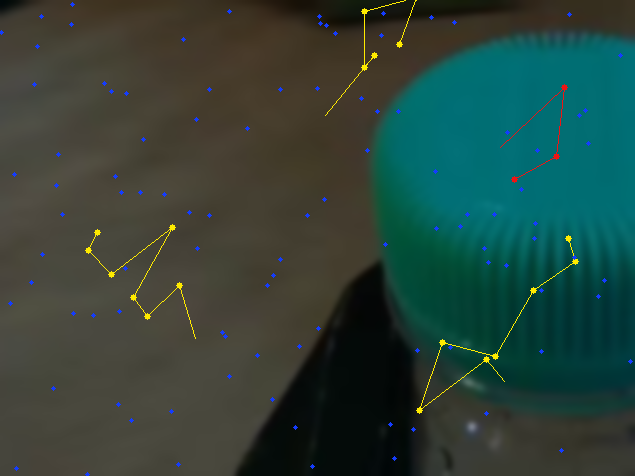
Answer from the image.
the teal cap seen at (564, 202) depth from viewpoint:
6.3 cm
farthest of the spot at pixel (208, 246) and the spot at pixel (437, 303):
The spot at pixel (208, 246)
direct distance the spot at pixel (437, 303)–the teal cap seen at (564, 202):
1.2 cm
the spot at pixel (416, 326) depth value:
7.2 cm
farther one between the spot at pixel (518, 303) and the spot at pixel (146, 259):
The spot at pixel (146, 259)
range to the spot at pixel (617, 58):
7.4 cm
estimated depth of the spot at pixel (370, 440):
7.5 cm
